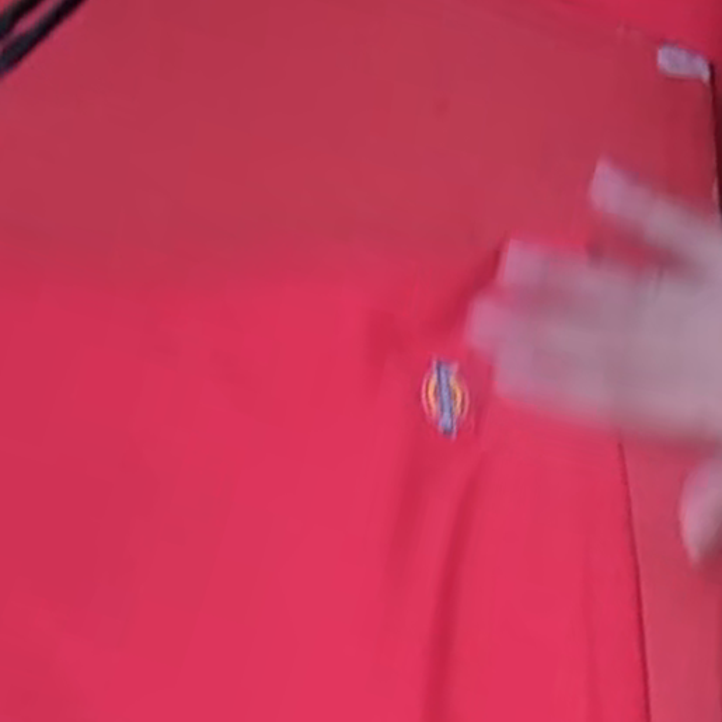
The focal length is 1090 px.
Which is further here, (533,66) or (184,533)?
(533,66)

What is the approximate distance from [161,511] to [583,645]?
15.1 centimetres

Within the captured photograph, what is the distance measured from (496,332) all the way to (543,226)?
46 millimetres

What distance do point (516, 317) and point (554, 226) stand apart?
0.130ft

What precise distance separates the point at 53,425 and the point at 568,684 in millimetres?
199

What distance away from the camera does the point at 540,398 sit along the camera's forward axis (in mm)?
384

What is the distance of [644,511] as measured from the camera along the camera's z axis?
1.212 ft

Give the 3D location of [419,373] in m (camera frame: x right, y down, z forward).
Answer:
(0.021, 0.004, 0.392)

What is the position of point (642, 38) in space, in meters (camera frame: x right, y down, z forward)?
(0.121, -0.138, 0.466)

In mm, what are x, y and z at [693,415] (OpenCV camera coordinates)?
(112, 18, 369)

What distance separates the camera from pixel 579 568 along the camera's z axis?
14.54 inches

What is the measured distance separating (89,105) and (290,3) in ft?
0.336

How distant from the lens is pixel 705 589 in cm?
35.9

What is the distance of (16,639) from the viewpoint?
0.362 meters

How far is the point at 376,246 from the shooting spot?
408mm

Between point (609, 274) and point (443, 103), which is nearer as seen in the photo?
point (609, 274)

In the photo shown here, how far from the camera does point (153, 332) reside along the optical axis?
404 mm

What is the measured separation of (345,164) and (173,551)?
164mm

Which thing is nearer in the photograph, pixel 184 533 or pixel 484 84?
pixel 184 533

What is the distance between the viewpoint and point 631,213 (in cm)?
40.3

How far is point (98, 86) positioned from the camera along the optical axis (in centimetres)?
46.0
